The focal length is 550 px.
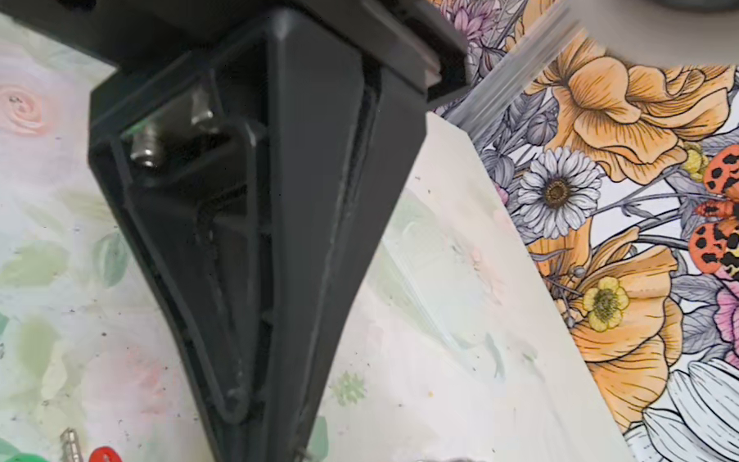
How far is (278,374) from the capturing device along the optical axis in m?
0.10

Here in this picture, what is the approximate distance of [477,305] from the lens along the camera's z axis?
0.56 meters

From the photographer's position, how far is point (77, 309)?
0.27 metres

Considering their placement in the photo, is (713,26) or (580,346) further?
(580,346)

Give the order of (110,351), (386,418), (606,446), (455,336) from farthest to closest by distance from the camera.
1. (606,446)
2. (455,336)
3. (386,418)
4. (110,351)

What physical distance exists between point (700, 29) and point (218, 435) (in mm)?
104

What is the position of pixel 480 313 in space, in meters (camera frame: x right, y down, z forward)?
(0.111, 0.081, 0.554)

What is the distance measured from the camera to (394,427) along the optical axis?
0.37 m

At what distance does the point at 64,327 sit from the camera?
0.26 meters

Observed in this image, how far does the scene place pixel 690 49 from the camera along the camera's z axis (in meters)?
0.08

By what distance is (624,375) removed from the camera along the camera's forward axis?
662mm

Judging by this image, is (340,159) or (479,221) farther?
(479,221)

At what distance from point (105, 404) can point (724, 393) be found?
0.61 meters

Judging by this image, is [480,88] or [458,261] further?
[480,88]

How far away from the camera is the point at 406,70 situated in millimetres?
116

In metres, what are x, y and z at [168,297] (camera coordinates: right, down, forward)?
(-0.044, 0.014, 0.117)

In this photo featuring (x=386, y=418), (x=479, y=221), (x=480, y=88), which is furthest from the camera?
(x=480, y=88)

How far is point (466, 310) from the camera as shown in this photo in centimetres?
54.1

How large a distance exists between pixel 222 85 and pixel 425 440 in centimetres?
33.9

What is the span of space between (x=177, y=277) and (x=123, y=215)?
19mm

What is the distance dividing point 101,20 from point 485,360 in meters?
0.46

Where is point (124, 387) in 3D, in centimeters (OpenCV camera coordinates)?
(-12.2, 7.4, 26.4)

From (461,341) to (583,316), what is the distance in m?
0.29
